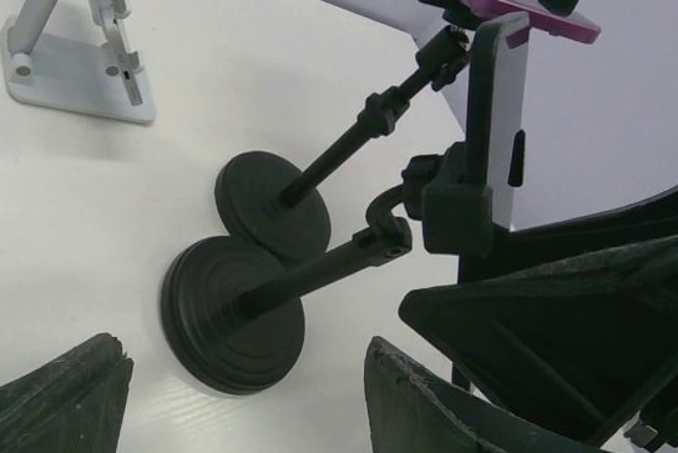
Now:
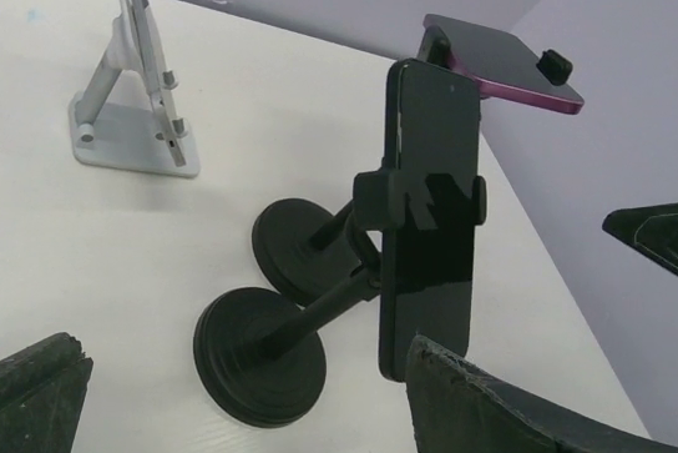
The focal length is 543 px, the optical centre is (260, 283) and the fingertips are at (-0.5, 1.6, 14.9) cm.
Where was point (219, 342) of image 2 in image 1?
[191, 303]
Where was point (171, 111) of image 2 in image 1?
[125, 41]
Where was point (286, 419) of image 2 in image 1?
[261, 386]
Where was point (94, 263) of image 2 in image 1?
[37, 217]
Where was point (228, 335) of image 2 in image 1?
[200, 294]
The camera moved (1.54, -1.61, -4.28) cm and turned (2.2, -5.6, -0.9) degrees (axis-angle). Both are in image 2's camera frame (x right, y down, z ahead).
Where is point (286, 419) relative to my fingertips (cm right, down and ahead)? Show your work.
Same point in image 1: (261, 386)
Lens distortion: small
Without the rotation = (261, 386) rotated by (-2.2, 5.6, 0.9) degrees = (313, 409)
Parallax in x = 313 - 286 = 27 px
Pixels from centre = 313 - 260 = 53 px
Depth = (focal length × move right - pixels from centre × move ahead) / parallax = (543 × 1.54 - 53 × (-4.28)) / 27 = (836.22 - (-226.84)) / 27 = 1063.06 / 27 = 39.4 cm
Right of the camera = (x - centre x) × depth / focal length = (286 - 260) × 39.4 / 543 = 1.9 cm
Down from the camera = (y - centre y) × depth / focal length = (419 - 283) × 39.4 / 543 = 9.9 cm
From the fingertips = (right, down, depth) - fingertips = (1.9, 9.9, 39.4) - (-0.5, 1.6, 14.9) = (2.4, 8.3, 24.5) cm
Would closing now pinch that exact spot? no
